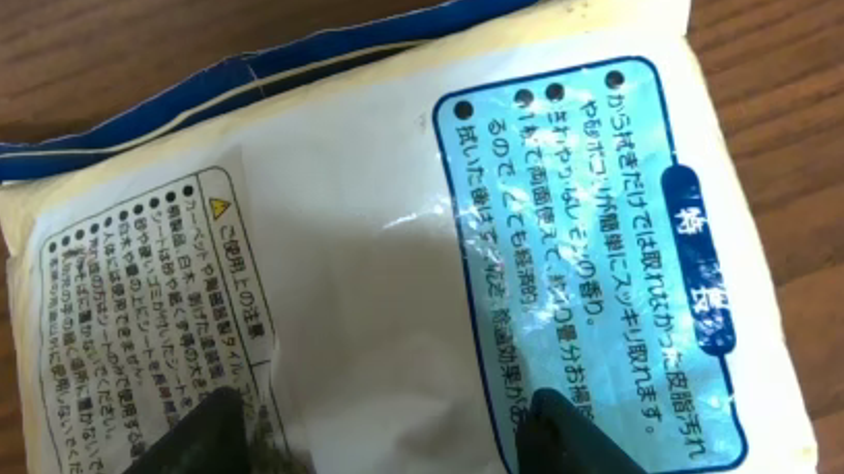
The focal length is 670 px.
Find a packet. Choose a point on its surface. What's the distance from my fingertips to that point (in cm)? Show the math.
Where the fingertips would meet: pixel (370, 431), depth ≈ 9.5 cm
Packet: pixel (406, 224), depth ≈ 8.9 cm
Forward = object depth - fingertip depth = 8.9 - 9.5 = -0.6 cm
Right of the fingertips ≈ 0.5 cm
Down from the fingertips ≈ -3.0 cm
Total distance = sqrt(forward^2 + right^2 + down^2) = sqrt((-0.6)^2 + 0.5^2 + (-3.0)^2) = 3.1 cm
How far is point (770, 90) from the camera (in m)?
0.146
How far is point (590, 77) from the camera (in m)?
0.087
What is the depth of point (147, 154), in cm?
10.0
